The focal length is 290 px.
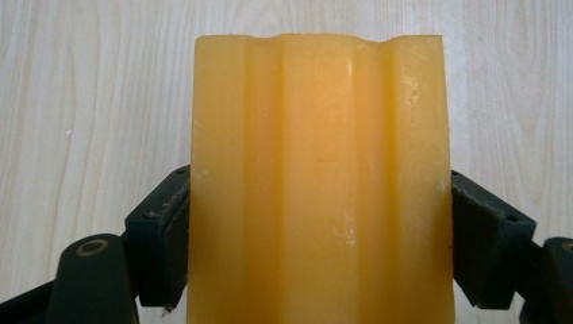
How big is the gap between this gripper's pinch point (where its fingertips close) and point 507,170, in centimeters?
14.3

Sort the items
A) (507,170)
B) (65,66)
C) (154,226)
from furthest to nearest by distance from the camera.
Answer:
1. (65,66)
2. (507,170)
3. (154,226)

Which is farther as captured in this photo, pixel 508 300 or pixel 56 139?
pixel 56 139

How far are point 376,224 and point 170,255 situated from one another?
0.165ft

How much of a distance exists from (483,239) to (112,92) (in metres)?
0.220

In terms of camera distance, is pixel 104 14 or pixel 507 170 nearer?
pixel 507 170

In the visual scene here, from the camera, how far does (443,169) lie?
74 millimetres

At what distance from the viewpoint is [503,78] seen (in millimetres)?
187

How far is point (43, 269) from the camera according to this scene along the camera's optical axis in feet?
0.614

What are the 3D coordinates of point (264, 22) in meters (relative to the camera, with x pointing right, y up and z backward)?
(-0.015, 0.096, -0.199)

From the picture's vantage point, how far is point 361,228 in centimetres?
7.3

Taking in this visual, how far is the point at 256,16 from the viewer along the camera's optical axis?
200mm

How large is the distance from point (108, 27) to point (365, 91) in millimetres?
210

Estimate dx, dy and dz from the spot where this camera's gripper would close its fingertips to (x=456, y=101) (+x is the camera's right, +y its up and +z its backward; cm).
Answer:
(9.9, 4.6, -7.3)

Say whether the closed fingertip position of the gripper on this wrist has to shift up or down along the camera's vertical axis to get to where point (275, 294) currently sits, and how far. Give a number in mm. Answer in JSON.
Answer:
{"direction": "down", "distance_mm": 25}

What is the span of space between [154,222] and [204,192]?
0.014m

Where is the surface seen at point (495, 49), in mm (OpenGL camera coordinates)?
(136, 74, -189)

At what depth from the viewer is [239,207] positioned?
7.3cm

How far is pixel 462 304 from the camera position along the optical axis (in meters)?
0.172

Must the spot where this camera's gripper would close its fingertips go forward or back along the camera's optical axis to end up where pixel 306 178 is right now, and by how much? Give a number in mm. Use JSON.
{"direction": "back", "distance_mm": 42}

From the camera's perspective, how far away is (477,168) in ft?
0.593

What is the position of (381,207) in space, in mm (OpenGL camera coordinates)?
(24, -11, -73)

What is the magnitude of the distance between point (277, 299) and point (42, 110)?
0.220 metres

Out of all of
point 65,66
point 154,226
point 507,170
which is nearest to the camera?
point 154,226

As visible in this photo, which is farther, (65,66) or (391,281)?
(65,66)

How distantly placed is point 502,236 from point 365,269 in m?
0.031

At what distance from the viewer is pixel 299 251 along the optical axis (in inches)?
2.81
